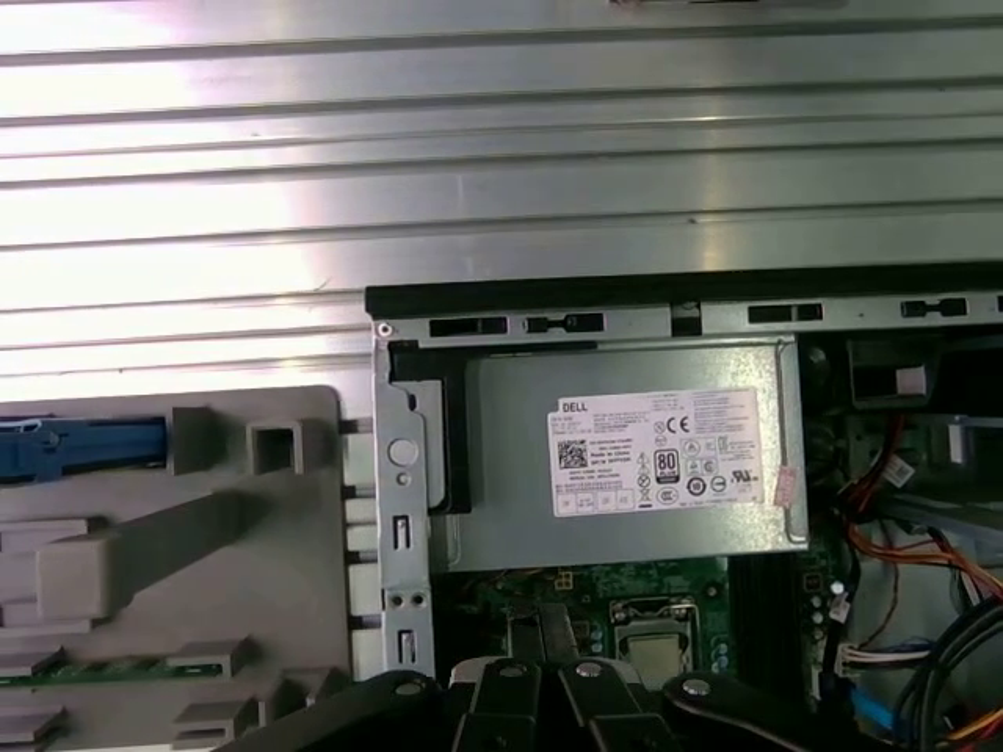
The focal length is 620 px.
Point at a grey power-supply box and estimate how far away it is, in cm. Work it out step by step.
Pixel: (627, 455)
Edge pixels: (470, 463), (800, 441)
Size in the image = sqrt((800 - 470)**2 + (463 - 441)**2) = 331 px
Physical size ~ 12.0 cm
Distance from the camera = focal length * physical size / size in the image = 620 * 12.0 / 331 = 22.5 cm
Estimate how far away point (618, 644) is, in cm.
35.5
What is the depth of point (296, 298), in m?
0.380
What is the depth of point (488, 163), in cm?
38.6
